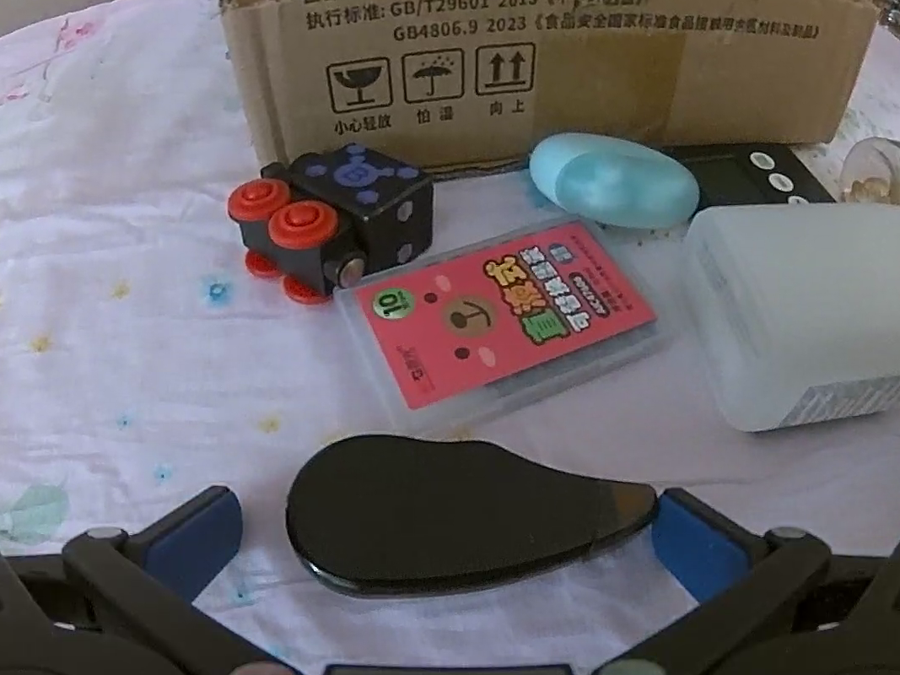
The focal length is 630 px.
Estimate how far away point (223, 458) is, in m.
0.158
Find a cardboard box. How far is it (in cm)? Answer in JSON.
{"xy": [540, 57], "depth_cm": 19.2}
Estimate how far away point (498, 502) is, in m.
0.139
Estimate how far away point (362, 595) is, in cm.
13.3
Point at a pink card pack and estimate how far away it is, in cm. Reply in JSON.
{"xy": [506, 327], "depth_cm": 17.3}
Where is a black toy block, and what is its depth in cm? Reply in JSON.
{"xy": [329, 218], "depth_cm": 17.1}
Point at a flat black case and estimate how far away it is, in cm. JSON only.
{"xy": [455, 521], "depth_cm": 13.6}
